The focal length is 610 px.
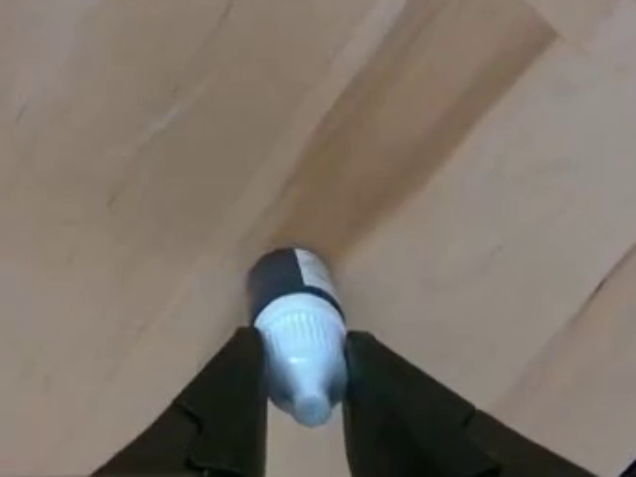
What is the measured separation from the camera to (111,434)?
0.456 feet

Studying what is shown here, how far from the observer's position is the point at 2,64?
110mm

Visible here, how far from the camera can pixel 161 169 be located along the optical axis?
123 mm

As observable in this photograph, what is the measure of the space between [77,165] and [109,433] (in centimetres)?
6.4

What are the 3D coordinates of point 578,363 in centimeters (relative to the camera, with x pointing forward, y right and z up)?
(16.1, 6.7, -3.2)

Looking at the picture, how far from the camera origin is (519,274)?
0.489 feet

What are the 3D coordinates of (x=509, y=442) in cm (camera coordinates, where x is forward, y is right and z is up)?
(6.9, 2.1, -2.3)

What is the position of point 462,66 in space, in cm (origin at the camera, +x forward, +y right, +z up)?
(13.0, 3.0, 3.6)

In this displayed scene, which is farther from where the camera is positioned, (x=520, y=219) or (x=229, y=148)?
(x=520, y=219)

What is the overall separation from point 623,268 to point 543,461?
104 mm

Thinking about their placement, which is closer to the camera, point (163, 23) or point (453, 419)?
point (453, 419)

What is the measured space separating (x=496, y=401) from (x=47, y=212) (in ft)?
0.389

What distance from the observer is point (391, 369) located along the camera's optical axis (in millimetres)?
89

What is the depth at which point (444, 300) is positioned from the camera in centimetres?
14.7

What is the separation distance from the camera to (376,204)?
0.445 feet

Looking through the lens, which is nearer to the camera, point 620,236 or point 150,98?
point 150,98

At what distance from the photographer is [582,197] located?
5.76 inches

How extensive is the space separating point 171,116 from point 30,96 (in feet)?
0.089

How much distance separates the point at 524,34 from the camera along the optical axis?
0.131m

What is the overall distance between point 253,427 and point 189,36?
7.9 cm

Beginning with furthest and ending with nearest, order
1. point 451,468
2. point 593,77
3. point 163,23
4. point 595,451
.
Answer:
1. point 595,451
2. point 593,77
3. point 163,23
4. point 451,468

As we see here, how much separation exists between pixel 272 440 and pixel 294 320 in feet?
0.189

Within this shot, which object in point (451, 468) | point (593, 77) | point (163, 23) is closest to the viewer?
point (451, 468)
